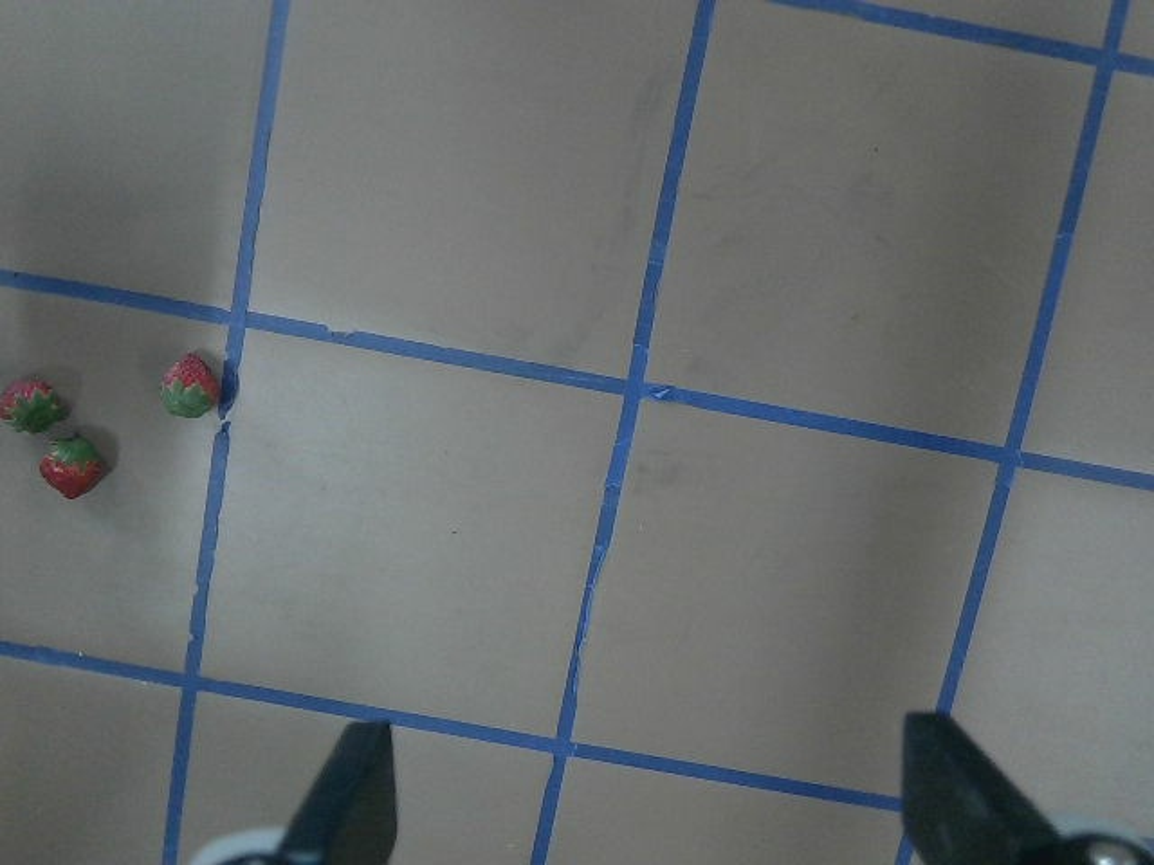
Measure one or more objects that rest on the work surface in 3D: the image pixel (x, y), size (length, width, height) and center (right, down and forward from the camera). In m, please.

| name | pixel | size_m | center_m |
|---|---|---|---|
| red strawberry | [188, 390] | [0.032, 0.030, 0.030] | [-0.227, -0.027, 0.500] |
| red strawberry | [73, 467] | [0.032, 0.029, 0.028] | [-0.302, 0.020, 0.508] |

